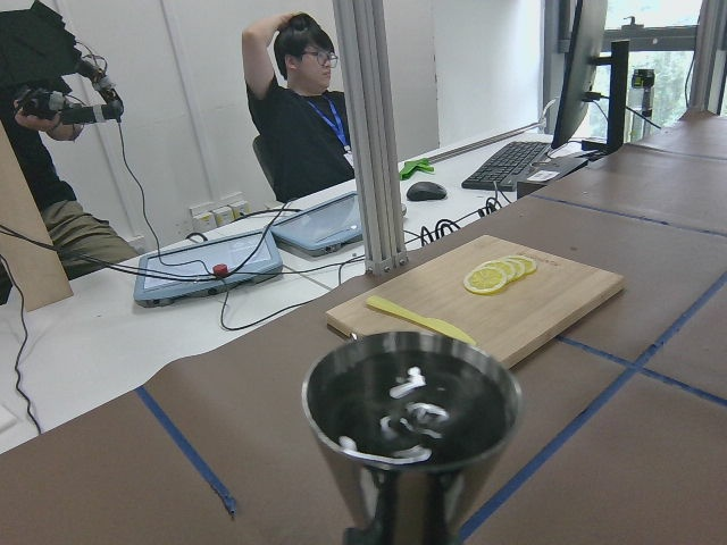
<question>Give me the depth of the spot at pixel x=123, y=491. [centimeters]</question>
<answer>49.3 cm</answer>
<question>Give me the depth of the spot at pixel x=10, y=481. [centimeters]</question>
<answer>51.9 cm</answer>
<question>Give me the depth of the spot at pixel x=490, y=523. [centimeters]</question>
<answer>42.1 cm</answer>
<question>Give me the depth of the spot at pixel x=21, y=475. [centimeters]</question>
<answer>52.5 cm</answer>
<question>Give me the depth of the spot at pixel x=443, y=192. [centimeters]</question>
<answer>138.9 cm</answer>
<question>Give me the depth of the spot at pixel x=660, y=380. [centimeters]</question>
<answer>54.4 cm</answer>
